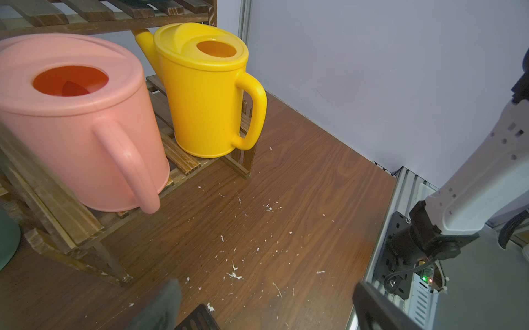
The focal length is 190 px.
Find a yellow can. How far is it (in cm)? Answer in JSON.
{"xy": [197, 56], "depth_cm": 18.6}
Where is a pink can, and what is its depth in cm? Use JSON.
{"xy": [76, 107], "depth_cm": 11.8}
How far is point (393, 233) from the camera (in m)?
0.453
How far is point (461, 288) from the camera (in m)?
0.417
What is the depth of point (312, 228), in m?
0.432
